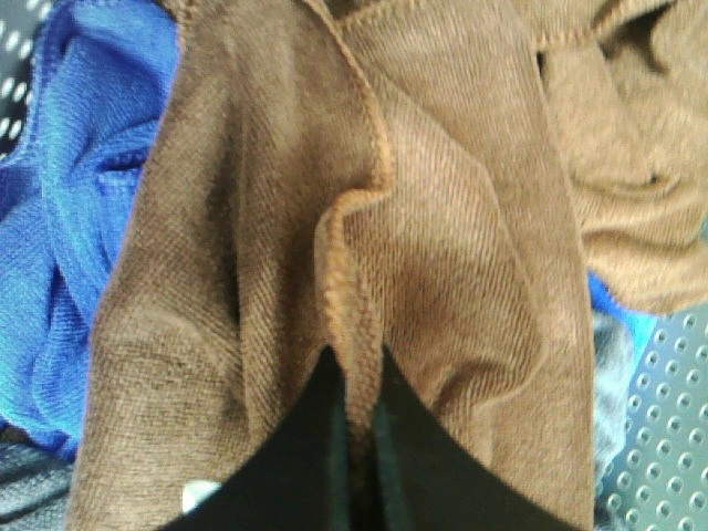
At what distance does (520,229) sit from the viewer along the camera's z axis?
17.0 centimetres

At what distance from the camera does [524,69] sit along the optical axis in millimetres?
168

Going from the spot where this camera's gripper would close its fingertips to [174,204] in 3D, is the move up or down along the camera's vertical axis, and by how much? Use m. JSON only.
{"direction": "up", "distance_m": 0.040}

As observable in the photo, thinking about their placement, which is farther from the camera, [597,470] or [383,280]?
[597,470]

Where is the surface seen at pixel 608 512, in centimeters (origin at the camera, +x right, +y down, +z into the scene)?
(10.4, 11.0, 22.3)

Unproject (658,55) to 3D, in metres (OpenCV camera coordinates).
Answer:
(0.100, -0.060, 0.180)

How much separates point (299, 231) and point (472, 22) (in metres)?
0.076

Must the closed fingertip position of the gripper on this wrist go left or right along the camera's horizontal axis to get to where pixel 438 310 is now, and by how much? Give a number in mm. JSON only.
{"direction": "right", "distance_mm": 26}

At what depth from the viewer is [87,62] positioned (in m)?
0.137

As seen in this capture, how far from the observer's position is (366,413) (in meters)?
0.090

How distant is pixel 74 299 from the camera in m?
0.143

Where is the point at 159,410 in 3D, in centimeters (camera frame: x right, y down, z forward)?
(-4.4, 3.9, 12.7)

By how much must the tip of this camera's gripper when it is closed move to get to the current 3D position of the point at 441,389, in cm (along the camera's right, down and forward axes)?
(2.7, 1.2, 4.2)

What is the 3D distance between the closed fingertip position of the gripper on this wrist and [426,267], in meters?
0.047

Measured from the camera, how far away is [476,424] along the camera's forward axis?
161 millimetres

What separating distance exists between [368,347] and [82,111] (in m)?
0.090

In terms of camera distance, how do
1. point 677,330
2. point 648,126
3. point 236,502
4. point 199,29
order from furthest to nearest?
1. point 677,330
2. point 648,126
3. point 199,29
4. point 236,502

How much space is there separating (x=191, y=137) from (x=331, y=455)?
3.19 inches

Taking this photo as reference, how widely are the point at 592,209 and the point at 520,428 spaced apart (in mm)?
78

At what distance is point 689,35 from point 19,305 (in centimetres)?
21.7

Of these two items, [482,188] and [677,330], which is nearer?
[482,188]

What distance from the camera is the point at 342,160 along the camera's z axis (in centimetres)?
13.9

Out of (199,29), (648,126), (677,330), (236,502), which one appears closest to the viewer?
(236,502)

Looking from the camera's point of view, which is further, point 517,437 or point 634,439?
point 634,439

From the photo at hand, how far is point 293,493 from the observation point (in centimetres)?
6.6

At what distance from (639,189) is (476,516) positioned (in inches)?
6.13

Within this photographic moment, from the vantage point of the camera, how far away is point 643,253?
19.2cm
